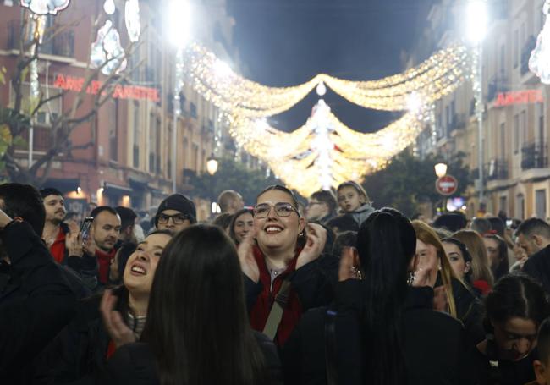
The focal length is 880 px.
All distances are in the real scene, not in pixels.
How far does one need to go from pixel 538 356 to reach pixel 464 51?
761 inches

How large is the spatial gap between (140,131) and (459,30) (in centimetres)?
2127

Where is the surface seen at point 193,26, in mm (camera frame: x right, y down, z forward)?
(-4733, -9614, 50875)

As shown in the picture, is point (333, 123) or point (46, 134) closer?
point (46, 134)

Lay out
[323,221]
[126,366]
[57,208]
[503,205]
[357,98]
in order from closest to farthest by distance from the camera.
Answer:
[126,366] → [57,208] → [323,221] → [357,98] → [503,205]

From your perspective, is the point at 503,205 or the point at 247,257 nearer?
the point at 247,257

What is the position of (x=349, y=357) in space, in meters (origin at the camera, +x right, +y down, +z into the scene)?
(0.31, 0.68, 3.63)

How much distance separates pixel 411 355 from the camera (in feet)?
12.0

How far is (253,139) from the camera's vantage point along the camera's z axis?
3228 cm

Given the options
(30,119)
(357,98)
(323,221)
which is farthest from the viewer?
(357,98)

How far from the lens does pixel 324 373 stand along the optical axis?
12.2 feet

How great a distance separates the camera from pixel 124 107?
120 ft

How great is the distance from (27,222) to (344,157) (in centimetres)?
4232

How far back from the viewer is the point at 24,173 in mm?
23266

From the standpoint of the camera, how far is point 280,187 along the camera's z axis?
5.36 m

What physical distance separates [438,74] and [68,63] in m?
14.9

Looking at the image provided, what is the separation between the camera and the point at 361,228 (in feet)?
12.9

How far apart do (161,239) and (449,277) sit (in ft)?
6.08

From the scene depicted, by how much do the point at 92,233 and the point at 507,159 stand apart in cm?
3736

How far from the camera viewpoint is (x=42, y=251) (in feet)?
11.3

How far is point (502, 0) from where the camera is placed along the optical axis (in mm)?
33781

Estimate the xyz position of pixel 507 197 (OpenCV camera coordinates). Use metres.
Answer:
(11.44, 0.25, 43.22)

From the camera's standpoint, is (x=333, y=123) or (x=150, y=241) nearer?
(x=150, y=241)
